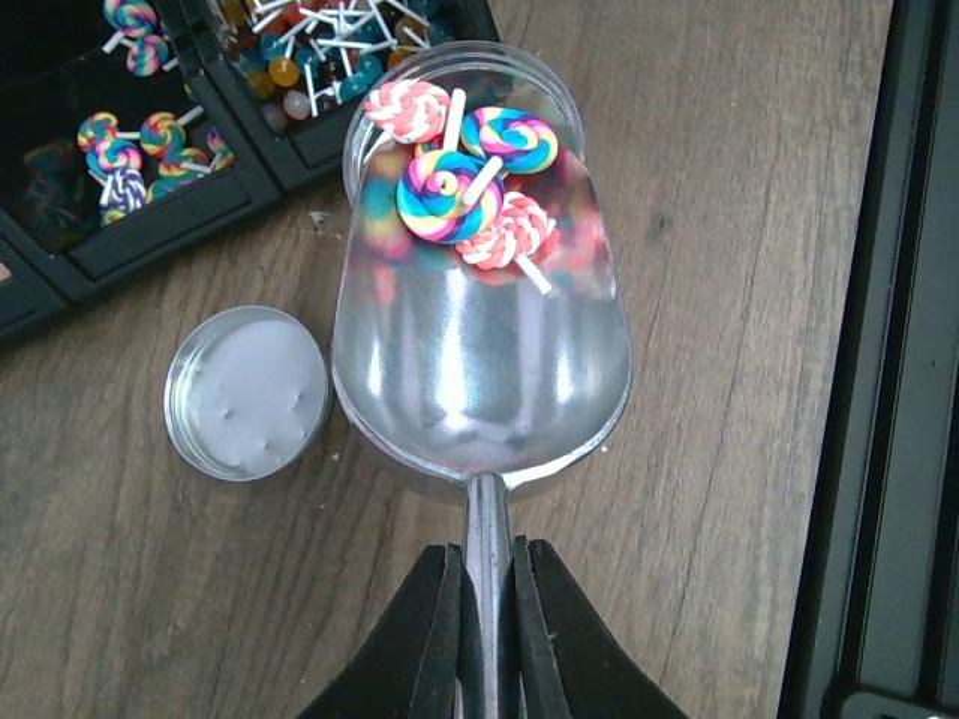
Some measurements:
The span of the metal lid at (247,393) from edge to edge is 8.5 centimeters.
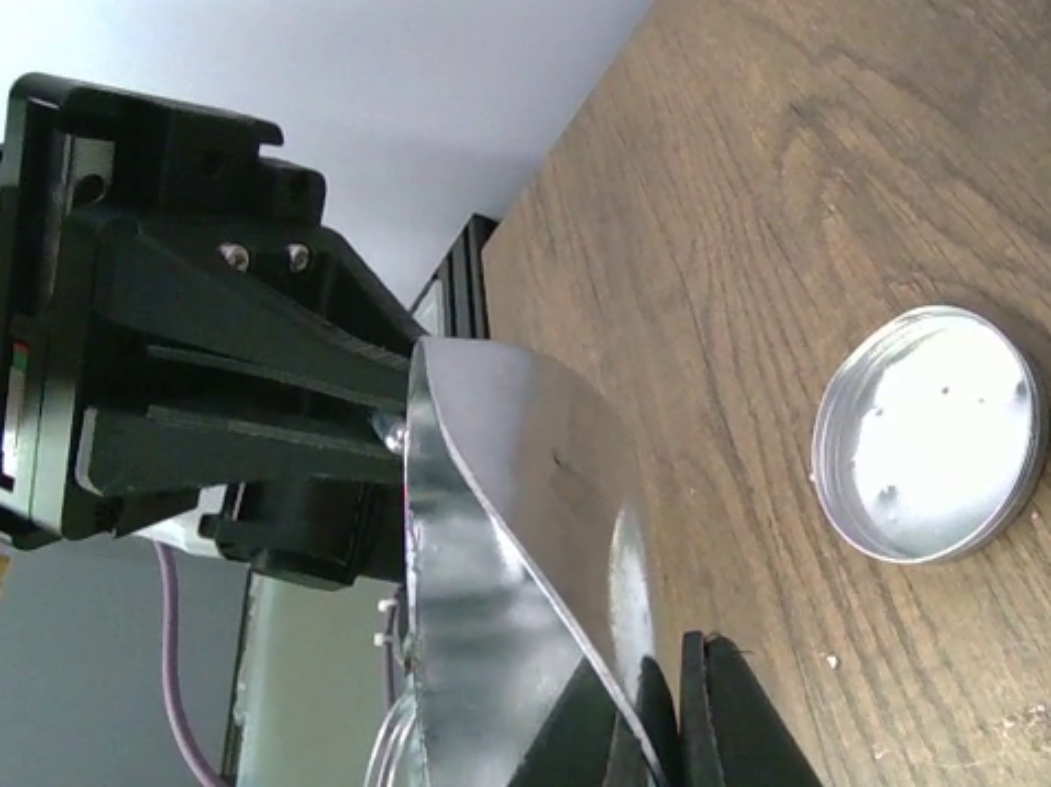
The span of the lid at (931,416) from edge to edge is 8.6 centimeters.
